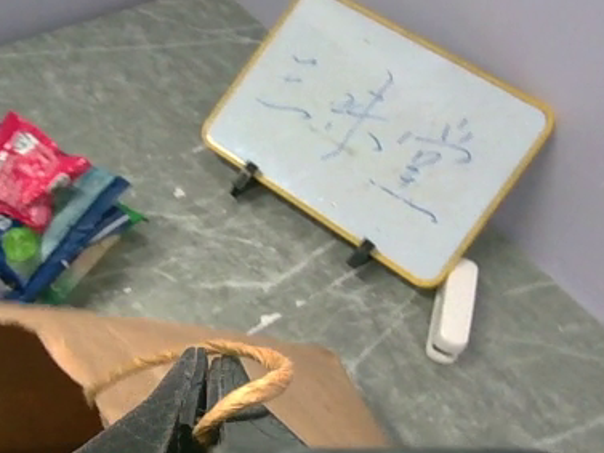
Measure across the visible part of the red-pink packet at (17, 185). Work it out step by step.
True size ≈ 7.9 cm
Opposite edges: (0, 211), (49, 138)
Apparent size = √((49 − 0)² + (211 − 138)²) = 88 px
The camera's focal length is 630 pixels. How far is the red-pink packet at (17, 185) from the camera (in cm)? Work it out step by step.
Depth = focal length × true size / apparent size = 630 × 7.9 / 88 = 56.6 cm
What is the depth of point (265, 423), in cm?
10.1
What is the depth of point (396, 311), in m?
0.614
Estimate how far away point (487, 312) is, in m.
0.624
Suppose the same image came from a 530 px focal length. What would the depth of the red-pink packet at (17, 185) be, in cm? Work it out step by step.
Depth = focal length × true size / apparent size = 530 × 7.9 / 88 = 47.6 cm
